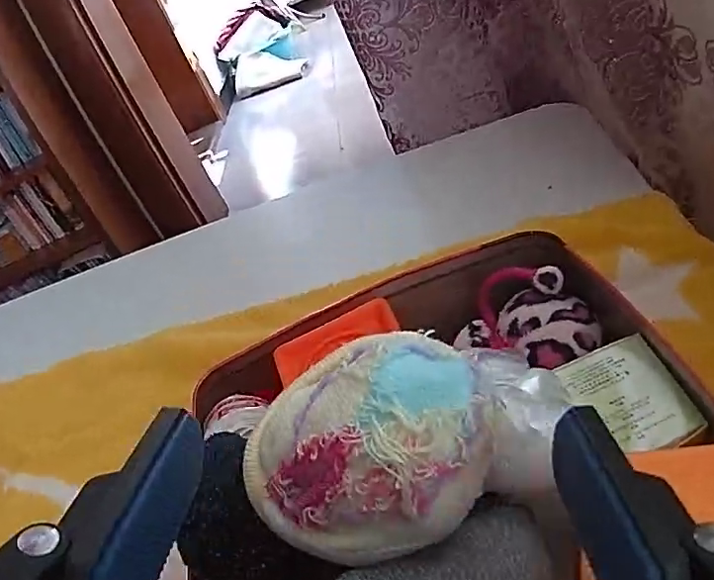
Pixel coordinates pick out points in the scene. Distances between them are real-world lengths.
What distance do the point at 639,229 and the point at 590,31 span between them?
4.53 inches

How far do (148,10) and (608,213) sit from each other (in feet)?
8.494

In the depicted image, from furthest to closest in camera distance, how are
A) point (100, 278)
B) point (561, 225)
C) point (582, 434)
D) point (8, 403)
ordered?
point (100, 278)
point (8, 403)
point (561, 225)
point (582, 434)

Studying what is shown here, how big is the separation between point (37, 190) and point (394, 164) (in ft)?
4.598

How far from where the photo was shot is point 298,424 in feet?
0.471

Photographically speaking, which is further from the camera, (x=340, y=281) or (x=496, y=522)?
(x=340, y=281)

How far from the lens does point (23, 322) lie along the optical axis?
54.5 centimetres

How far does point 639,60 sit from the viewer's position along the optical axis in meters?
0.287

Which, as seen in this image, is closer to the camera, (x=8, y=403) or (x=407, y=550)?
(x=407, y=550)

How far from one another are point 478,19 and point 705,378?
33.0 cm

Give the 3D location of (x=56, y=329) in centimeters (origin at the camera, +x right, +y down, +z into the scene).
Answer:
(-27.0, 3.8, 49.9)

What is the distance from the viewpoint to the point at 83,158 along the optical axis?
5.013ft

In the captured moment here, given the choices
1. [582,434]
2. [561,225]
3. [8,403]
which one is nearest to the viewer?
[582,434]

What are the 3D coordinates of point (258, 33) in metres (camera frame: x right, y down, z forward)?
(-0.538, -1.370, 3.025)

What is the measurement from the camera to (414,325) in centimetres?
27.6

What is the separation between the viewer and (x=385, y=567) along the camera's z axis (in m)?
0.137

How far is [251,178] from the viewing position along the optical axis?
7.542 ft

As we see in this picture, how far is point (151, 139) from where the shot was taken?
1.655 meters

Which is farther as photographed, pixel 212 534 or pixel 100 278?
pixel 100 278

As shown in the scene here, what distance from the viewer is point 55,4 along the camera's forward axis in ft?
4.425

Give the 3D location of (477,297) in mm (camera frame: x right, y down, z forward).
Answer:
(53, 3, 264)

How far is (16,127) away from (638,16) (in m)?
1.581

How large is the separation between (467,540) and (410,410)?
0.155 ft
